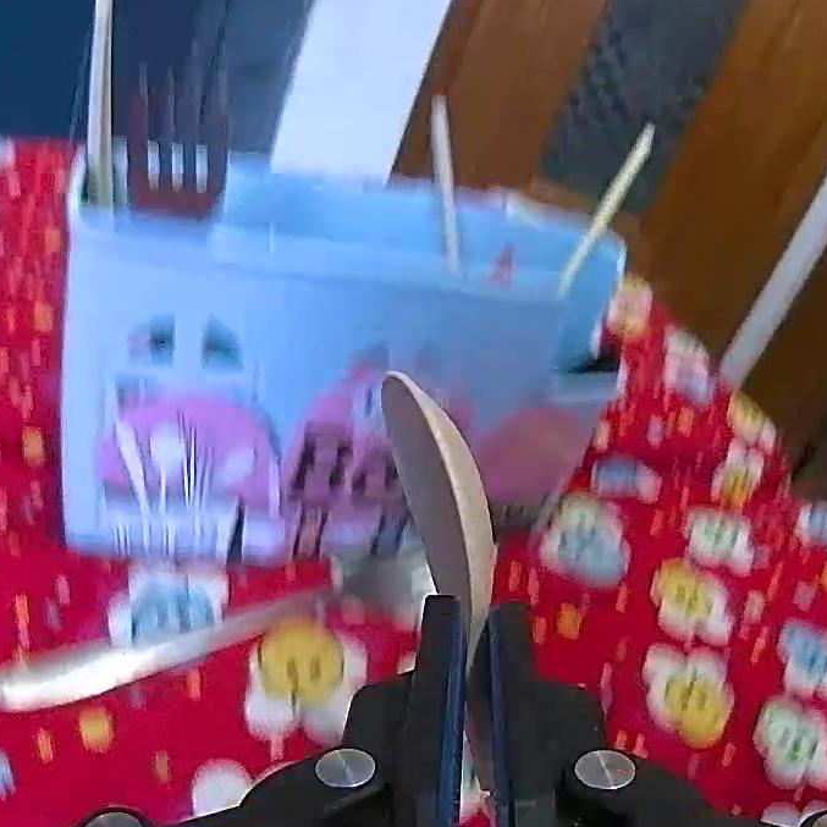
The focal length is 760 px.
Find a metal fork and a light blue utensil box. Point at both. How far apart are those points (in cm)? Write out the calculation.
Metal fork: at (159, 654), depth ≈ 19.5 cm
Light blue utensil box: at (318, 370), depth ≈ 20.5 cm
Difference across the image ≈ 9.3 cm
Depth difference = 20.5 − 19.5 = 1.0 cm
Total distance = √(difference across the image² + depth difference²) = √(9.3² + 1.0²) = 9.4 cm
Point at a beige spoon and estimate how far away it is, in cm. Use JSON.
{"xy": [442, 486], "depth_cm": 13.0}
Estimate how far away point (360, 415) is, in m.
0.220
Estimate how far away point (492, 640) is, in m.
0.107
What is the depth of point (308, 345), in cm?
19.9
